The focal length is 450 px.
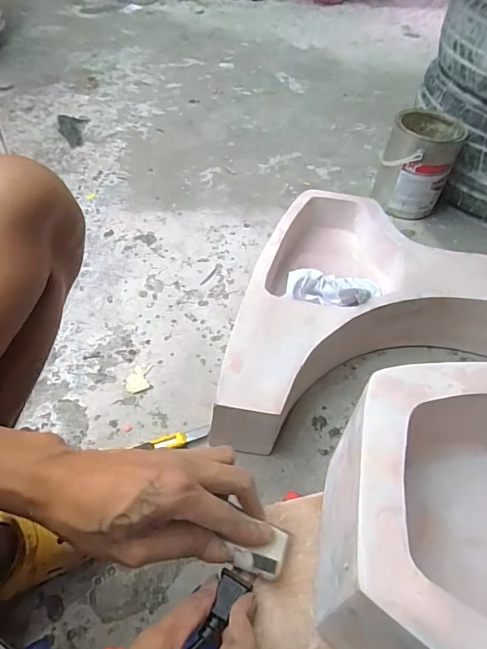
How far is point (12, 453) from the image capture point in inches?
11.29

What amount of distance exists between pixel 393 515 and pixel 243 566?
13.0 cm

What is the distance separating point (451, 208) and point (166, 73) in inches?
46.62

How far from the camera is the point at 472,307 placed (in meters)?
0.750

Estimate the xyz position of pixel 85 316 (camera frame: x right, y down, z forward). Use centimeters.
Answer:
(-29.9, -1.5, 84.6)

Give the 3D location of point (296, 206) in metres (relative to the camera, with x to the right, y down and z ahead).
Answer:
(0.107, -0.239, 0.902)

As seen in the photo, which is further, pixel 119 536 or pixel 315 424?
pixel 315 424

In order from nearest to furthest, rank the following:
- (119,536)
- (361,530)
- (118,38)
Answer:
(361,530)
(119,536)
(118,38)

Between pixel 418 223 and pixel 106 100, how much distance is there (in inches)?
42.83

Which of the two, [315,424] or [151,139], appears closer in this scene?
[315,424]

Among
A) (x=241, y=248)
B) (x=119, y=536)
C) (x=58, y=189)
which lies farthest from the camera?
(x=241, y=248)

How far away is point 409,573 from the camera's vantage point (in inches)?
9.03

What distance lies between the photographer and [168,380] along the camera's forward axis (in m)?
0.767

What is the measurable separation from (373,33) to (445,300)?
210.6 cm

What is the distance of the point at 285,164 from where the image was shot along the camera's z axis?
4.284 feet

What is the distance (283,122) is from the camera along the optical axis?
1484 mm

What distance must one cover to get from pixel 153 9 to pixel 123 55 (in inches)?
29.78

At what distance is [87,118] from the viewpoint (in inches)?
54.76

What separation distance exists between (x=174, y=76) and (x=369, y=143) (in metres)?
0.822

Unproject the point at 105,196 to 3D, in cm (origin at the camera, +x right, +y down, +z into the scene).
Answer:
(-34.2, -31.6, 110.4)

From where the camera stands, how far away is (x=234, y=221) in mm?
1080

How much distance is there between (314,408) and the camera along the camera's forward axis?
2.449 ft

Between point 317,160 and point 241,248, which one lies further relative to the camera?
point 317,160
